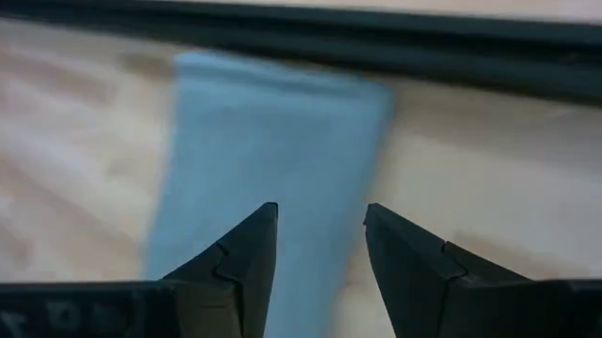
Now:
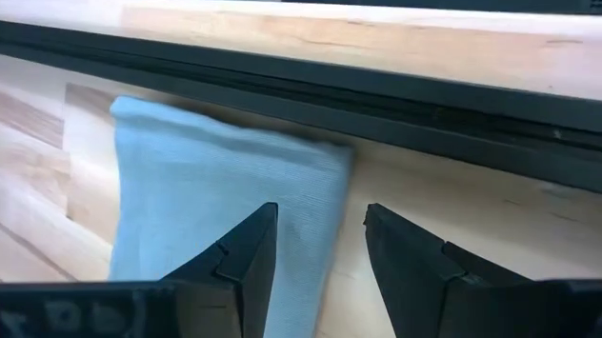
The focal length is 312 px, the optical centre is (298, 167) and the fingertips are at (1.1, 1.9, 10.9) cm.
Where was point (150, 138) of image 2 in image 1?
[208, 86]
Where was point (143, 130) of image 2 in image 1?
[200, 81]
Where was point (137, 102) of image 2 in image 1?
[198, 56]
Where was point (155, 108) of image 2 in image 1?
[214, 60]
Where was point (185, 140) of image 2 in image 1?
[238, 87]
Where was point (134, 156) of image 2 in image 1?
[190, 105]
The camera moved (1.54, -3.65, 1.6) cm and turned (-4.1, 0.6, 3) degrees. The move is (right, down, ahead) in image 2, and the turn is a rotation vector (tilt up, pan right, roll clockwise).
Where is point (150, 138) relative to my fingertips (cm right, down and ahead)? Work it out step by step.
Same point in image 1: (208, 86)
Lens distortion: small
Corrected for the turn = (208, 86) rotated by (4.1, -0.6, -3) degrees = (198, 66)
Disparity in y = 66 - 138 = -72 px
Pixels from centre = 66 - 167 = -101 px
Depth = (focal length × move down - pixels from centre × move ahead) / disparity = (312 × (-3.65) - (-101) × 1.6) / (-72) = (-1138.8 - (-161.6)) / (-72) = -977.2 / (-72) = 13.6 cm
Right of the camera = (x - centre x) × depth / focal length = (150 - 298) × 13.6 / 312 = -6.5 cm
Down from the camera = (y - centre y) × depth / focal length = (138 - 167) × 13.6 / 312 = -1.3 cm
Offset = (right, down, depth) - fingertips = (-6.5, -1.3, 13.6) - (1.1, 1.9, 10.9) = (-7.6, -3.2, 2.7) cm
Would closing now pinch that exact spot? no
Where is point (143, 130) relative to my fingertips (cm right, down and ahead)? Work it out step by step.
Same point in image 1: (200, 81)
Lens distortion: small
Corrected for the turn = (200, 81) rotated by (4.1, -0.6, -3) degrees = (189, 62)
Disparity in y = 62 - 130 = -68 px
Pixels from centre = 62 - 167 = -105 px
Depth = (focal length × move down - pixels from centre × move ahead) / disparity = (312 × (-3.65) - (-105) × 1.6) / (-68) = (-1138.8 - (-168)) / (-68) = -970.8 / (-68) = 14.3 cm
Right of the camera = (x - centre x) × depth / focal length = (143 - 298) × 14.3 / 312 = -7.1 cm
Down from the camera = (y - centre y) × depth / focal length = (130 - 167) × 14.3 / 312 = -1.7 cm
Offset = (right, down, depth) - fingertips = (-7.1, -1.7, 14.3) - (1.1, 1.9, 10.9) = (-8.2, -3.6, 3.4) cm
Would closing now pinch that exact spot? no
